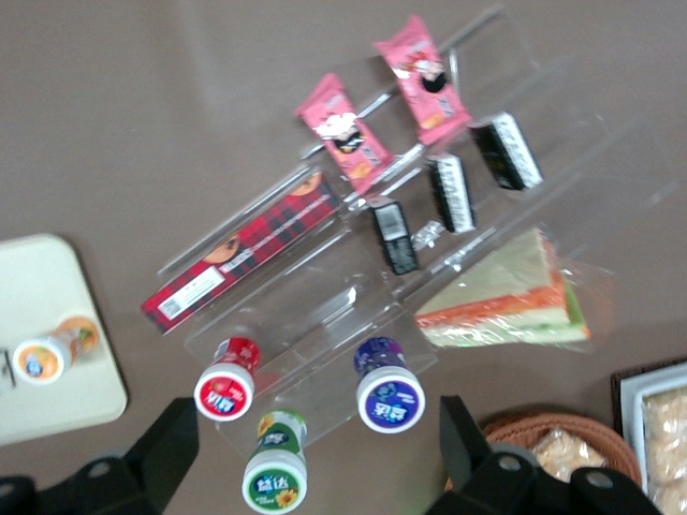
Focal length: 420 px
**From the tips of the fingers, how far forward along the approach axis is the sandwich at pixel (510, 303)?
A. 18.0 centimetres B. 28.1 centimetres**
A

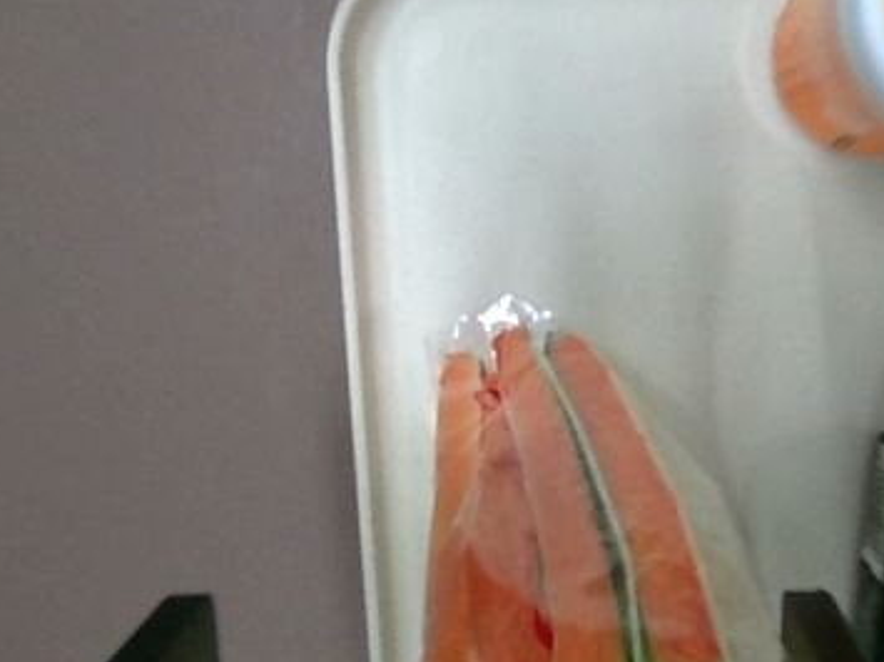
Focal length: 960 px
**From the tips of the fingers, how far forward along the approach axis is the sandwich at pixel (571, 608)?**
1.2 centimetres

